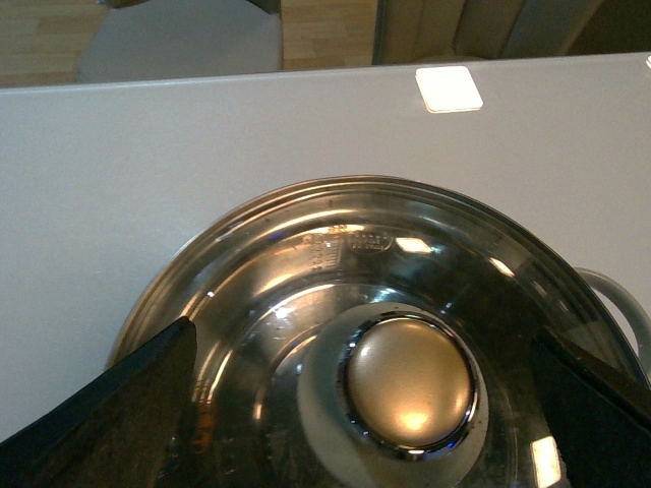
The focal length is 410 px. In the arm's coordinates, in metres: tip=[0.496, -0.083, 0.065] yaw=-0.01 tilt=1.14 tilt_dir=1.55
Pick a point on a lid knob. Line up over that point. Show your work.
Lid knob: pixel (409, 381)
Where the gripper would land: (347, 376)
Error right in the image ≈ 0.019 m
Error up in the image ≈ -0.002 m
Image right, in the arm's axes = (cos(yaw), sin(yaw)) = (cos(-0.01), sin(-0.01)) = (1.000, -0.010)
Image up, in the arm's axes = (-sin(yaw), cos(yaw)) = (0.010, 1.000)
Move = error right × image right + error up × image up = 0.019 × (1.000, -0.010) + (-0.002) × (0.010, 1.000) = (0.019, -0.002) m
Target = tip + move = (0.496, -0.083) + (0.019, -0.002) = (0.515, -0.085) m
Distance to move = √(0.019² + (-0.002)²) = 0.019 m
Lined up to begin with (within 0.02 m)? 0.019 < 0.02, so yes
